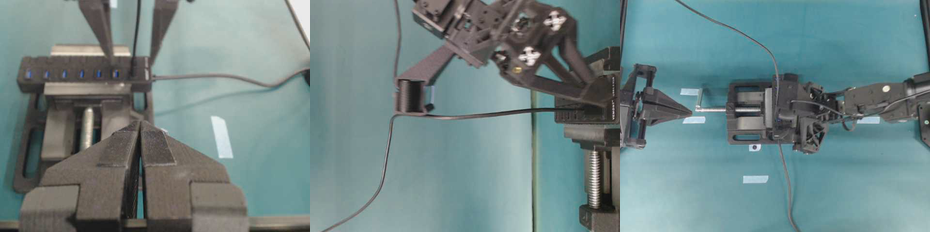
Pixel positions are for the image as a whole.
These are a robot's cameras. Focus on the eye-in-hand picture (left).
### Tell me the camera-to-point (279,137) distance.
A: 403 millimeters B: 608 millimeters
A: 403 millimeters

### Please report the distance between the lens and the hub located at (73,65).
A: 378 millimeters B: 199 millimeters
A: 378 millimeters

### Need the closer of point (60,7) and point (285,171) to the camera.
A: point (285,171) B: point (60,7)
A: point (285,171)

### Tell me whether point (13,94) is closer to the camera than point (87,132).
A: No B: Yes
A: No

